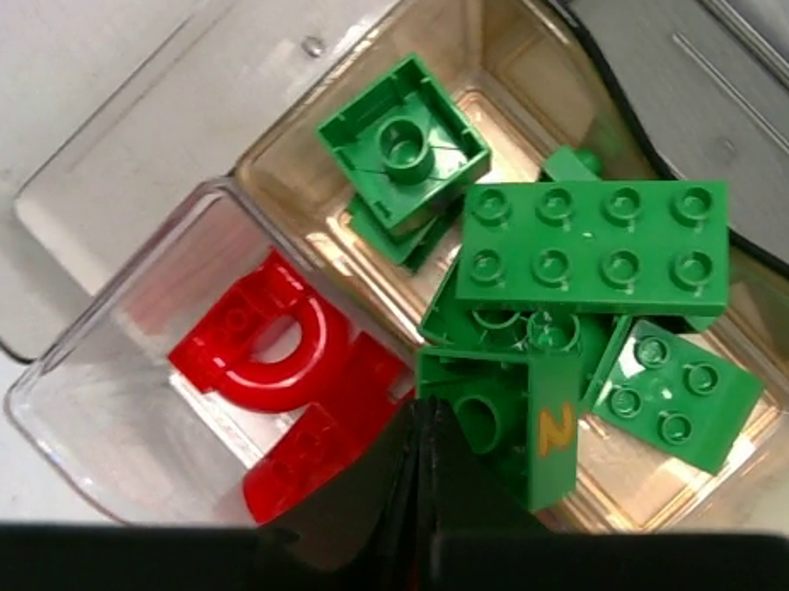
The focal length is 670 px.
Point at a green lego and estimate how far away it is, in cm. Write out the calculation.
Location: (403, 142)
Opposite edges: (355, 188), (457, 108)
Apparent size = √((457 − 355)² + (188 − 108)²) = 130 px
Real size ≈ 3.1 cm
Distance from the camera = focal length × real size / apparent size = 670 × 3.1 / 130 = 16.0 cm
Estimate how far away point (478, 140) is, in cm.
16.0
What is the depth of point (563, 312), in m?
0.166
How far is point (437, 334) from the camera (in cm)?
17.4
